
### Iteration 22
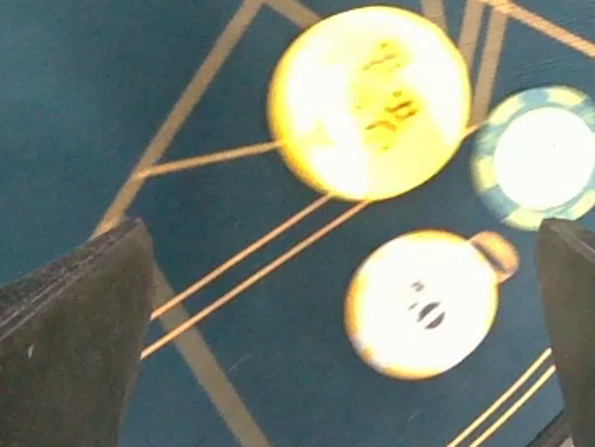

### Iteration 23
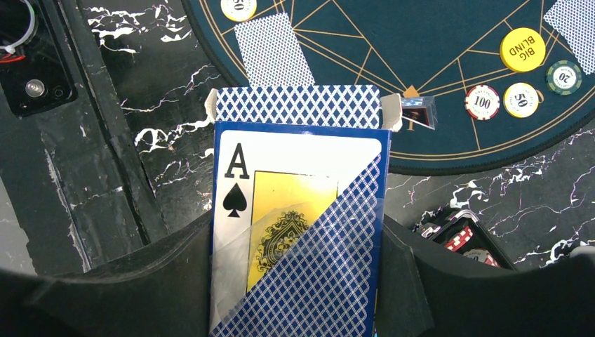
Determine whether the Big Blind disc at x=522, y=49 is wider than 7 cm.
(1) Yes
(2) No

(2) No

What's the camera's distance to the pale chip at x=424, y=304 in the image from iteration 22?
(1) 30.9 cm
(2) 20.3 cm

(2) 20.3 cm

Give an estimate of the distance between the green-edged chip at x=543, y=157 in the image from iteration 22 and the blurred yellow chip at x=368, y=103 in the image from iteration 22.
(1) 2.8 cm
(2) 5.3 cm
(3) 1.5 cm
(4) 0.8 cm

(2) 5.3 cm

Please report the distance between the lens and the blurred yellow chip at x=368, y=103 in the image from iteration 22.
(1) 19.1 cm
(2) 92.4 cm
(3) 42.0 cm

(1) 19.1 cm

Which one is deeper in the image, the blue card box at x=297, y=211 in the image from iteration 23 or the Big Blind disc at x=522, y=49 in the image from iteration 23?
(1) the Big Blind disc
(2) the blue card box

(1) the Big Blind disc

